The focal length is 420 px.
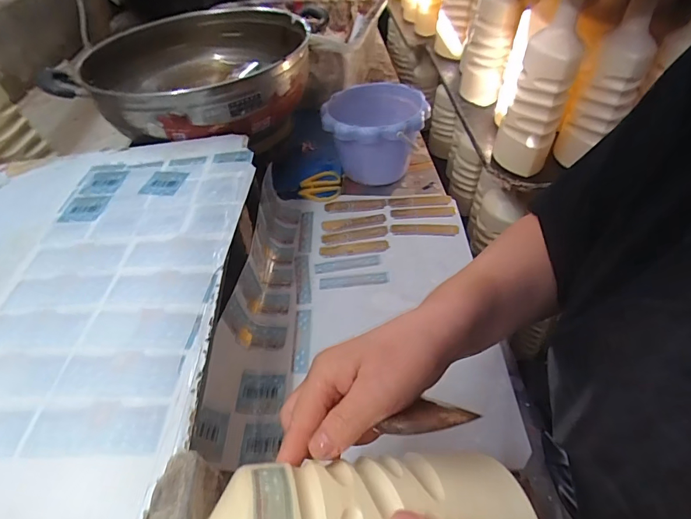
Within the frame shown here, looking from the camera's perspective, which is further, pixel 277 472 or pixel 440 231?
pixel 440 231

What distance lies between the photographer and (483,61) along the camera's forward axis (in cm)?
76.0

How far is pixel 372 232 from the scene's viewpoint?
1.975 feet

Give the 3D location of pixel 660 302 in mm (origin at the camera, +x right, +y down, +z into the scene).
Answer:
(175, 24, 235)

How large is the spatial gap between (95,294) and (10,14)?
43.61 inches

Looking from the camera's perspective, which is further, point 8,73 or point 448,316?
point 8,73

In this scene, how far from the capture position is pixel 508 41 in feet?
2.410

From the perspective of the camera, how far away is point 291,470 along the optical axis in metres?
0.247

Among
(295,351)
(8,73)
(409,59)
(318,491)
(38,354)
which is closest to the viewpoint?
(318,491)

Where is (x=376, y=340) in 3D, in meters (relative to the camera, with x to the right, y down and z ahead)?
(0.020, 0.053, 0.274)

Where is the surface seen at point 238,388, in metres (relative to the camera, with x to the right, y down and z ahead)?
(-0.109, 0.132, 0.432)

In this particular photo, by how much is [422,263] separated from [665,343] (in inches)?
13.07

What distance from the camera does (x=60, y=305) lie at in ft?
1.230

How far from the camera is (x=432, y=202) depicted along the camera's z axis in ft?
2.091

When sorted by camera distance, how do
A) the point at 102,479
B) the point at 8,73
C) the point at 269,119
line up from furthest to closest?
1. the point at 8,73
2. the point at 269,119
3. the point at 102,479

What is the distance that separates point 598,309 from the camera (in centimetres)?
27.9

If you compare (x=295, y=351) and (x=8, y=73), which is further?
(x=8, y=73)

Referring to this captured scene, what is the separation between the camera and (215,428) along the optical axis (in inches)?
15.51

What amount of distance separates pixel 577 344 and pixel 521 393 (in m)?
0.149

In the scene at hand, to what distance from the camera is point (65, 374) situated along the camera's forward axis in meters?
0.324

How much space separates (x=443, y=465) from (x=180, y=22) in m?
0.801

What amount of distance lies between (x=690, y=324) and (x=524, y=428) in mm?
217

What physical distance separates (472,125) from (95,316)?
0.655m
